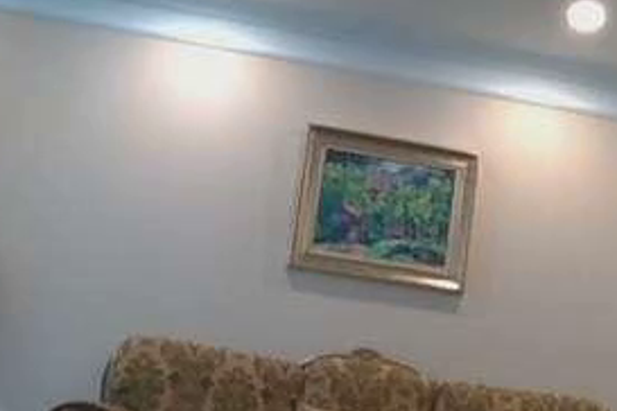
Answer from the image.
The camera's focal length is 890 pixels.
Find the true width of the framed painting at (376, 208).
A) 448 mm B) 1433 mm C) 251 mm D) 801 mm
D)
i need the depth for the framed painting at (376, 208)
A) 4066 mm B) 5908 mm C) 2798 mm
A)
